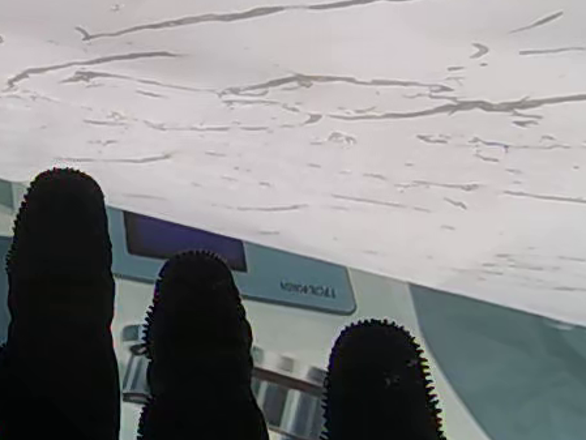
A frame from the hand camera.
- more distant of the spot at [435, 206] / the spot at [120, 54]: spot at [435, 206]
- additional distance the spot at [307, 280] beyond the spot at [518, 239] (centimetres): 41.9
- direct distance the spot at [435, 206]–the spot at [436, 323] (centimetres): 46.1
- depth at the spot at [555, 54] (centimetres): 15.2
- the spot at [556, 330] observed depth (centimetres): 75.0
